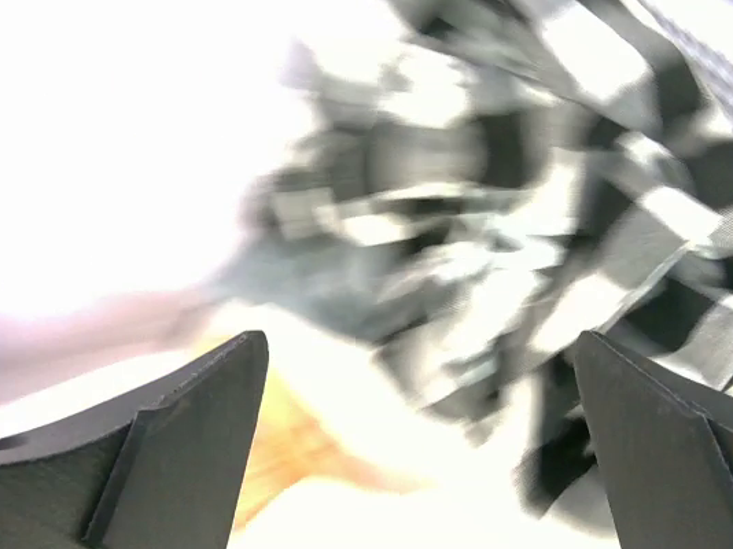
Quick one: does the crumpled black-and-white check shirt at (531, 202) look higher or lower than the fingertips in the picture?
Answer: higher
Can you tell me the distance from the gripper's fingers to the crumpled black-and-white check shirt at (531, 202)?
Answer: 12.7 cm
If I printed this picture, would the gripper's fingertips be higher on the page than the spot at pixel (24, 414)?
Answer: yes
